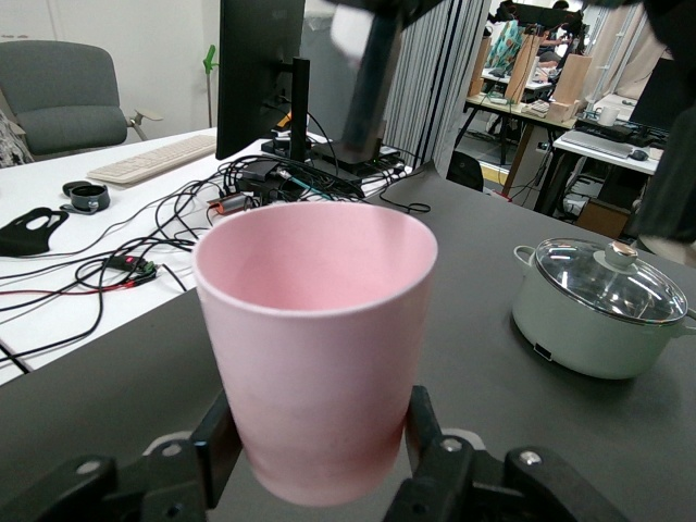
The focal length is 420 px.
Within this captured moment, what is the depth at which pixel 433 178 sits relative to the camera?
134.5 centimetres

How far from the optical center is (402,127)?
1.397m

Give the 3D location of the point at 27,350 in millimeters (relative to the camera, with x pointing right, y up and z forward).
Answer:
(-454, -119, 586)

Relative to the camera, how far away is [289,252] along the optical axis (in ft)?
0.498

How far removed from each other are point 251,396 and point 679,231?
0.438 ft

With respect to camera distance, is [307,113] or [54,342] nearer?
[54,342]

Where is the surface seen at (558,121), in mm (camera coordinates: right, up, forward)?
(1165, 814, 2358)

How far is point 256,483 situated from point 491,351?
16.75 inches

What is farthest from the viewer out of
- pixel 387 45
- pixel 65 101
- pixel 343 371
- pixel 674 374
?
pixel 65 101

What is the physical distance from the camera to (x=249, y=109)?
934mm

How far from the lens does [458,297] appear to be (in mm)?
822

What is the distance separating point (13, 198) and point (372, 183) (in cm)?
87.3

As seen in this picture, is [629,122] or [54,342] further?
[629,122]

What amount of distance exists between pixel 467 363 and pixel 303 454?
60.3 cm

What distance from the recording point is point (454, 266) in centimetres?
91.4

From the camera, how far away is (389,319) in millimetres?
98

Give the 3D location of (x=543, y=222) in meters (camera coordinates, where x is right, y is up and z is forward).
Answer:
(0.541, 0.122, 1.185)

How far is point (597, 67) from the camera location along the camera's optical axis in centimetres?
235.9

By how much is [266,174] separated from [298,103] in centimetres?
19.1

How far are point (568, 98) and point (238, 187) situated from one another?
2.103 m

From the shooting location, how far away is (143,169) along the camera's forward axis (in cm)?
108.8

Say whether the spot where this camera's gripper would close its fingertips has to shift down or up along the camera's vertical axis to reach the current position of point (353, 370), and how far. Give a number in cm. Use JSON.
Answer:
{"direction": "up", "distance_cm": 3.7}

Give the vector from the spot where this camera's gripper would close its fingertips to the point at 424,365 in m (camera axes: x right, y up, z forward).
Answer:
(0.124, -0.094, 0.493)

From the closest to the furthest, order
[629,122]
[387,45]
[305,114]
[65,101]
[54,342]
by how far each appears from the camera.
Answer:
1. [387,45]
2. [54,342]
3. [305,114]
4. [65,101]
5. [629,122]

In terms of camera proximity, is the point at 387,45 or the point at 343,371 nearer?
the point at 343,371

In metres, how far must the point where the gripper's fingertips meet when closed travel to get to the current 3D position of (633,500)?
0.552

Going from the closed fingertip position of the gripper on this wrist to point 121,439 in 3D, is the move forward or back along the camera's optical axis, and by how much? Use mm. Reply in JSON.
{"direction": "forward", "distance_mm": 327}
